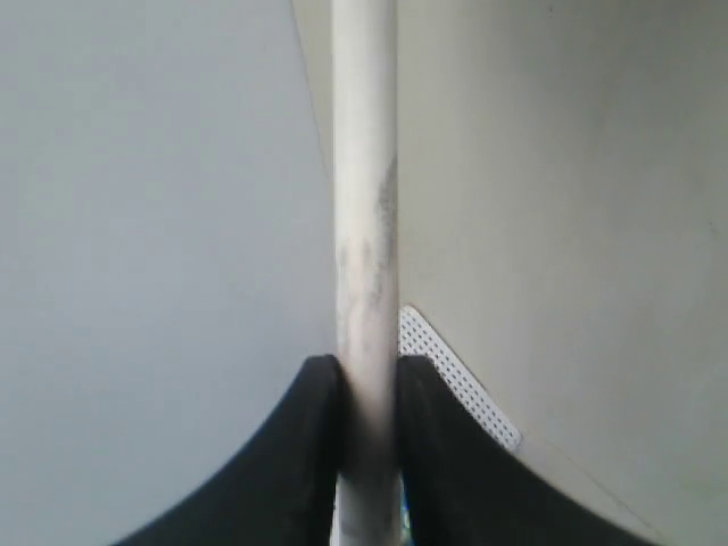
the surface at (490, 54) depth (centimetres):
32.4
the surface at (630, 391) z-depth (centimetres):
40.2
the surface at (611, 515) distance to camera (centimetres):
53.5
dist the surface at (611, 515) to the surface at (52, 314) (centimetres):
53.2
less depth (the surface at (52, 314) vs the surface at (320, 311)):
surface at (52, 314)
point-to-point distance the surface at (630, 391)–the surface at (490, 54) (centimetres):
25.6
